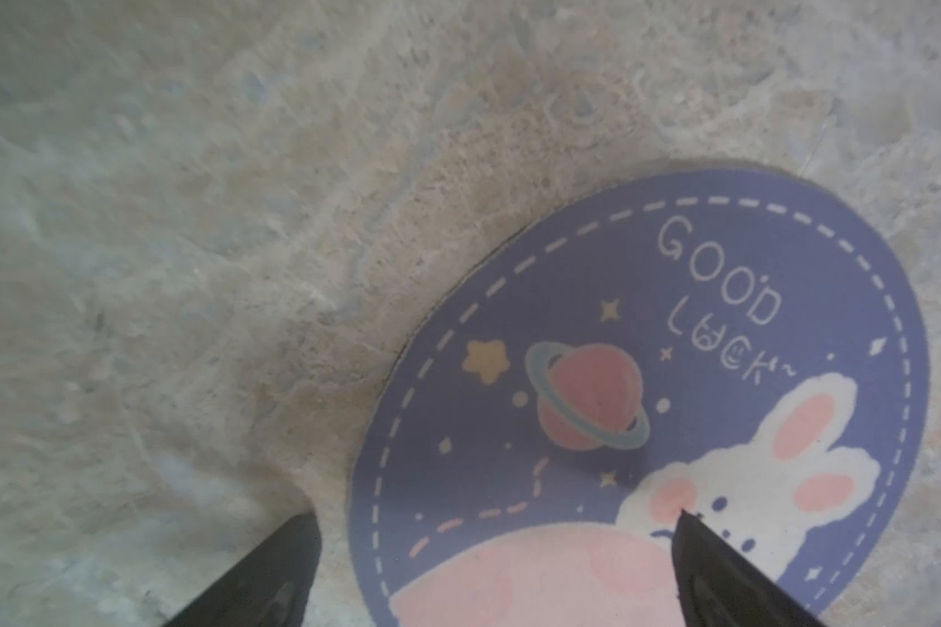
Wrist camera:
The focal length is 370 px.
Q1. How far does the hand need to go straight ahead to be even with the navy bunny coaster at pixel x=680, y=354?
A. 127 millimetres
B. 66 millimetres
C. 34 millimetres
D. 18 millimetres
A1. D.

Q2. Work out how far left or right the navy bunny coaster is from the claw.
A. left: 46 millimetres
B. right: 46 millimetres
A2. B.

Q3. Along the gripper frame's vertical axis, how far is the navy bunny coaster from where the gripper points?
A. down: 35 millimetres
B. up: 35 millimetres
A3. B.

